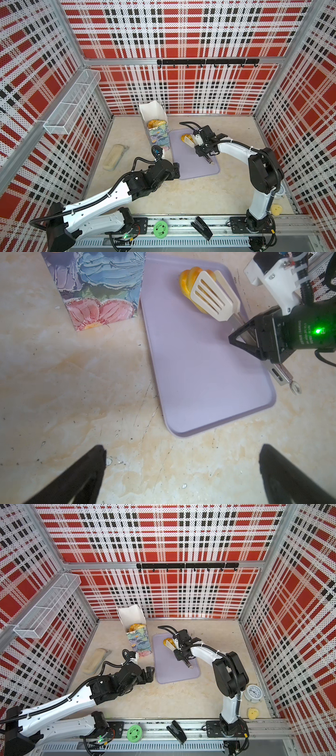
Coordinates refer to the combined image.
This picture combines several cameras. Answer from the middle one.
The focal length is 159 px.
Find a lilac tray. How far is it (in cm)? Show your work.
Position in the image: (197, 384)
Endpoints: (166, 255), (226, 423)
Span in pixels = sqrt((226 - 166)**2 + (423 - 255)**2) = 178 px
True span ~ 38.5 cm
Distance from the camera = focal length * true span / span in pixels = 159 * 38.5 / 178 = 34.4 cm
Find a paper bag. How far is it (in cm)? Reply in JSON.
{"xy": [99, 273], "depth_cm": 19.8}
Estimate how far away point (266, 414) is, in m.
0.351
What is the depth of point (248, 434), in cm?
32.0
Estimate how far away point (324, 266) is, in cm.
63.1
